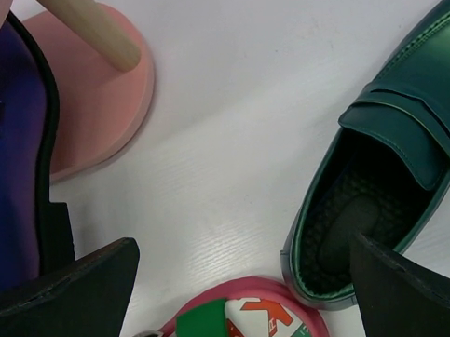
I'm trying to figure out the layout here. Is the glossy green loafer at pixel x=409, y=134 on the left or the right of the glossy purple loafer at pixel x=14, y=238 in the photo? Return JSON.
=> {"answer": "right"}
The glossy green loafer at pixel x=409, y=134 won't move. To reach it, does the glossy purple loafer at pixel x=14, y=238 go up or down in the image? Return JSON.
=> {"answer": "up"}
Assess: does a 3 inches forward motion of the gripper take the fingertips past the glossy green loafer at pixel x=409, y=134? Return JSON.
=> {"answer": false}
